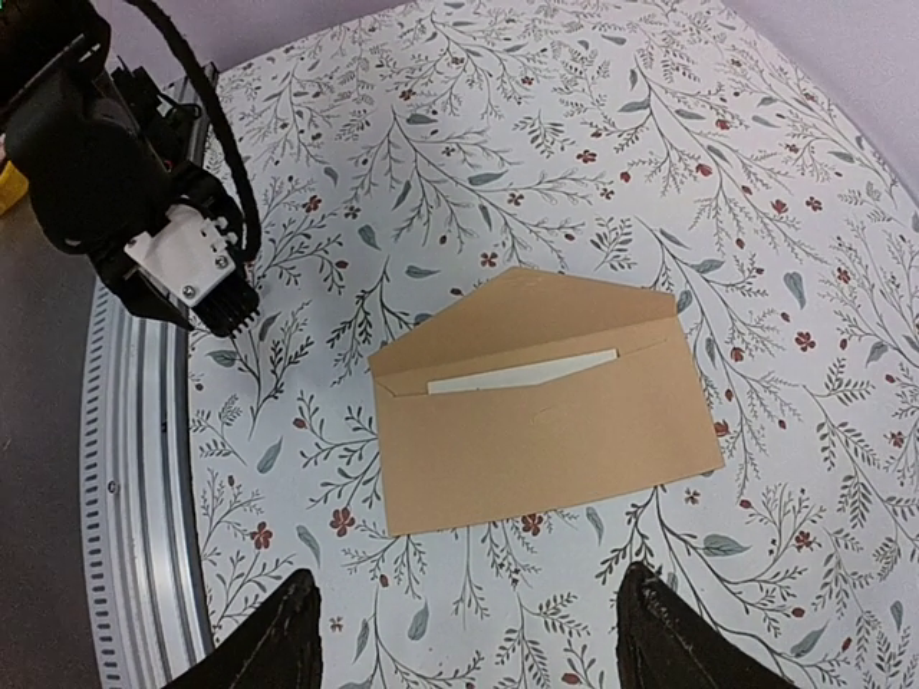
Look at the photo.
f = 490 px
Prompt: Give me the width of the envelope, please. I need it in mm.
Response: 151 mm

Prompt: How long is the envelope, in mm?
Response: 218 mm

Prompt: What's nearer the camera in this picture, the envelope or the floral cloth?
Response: The envelope

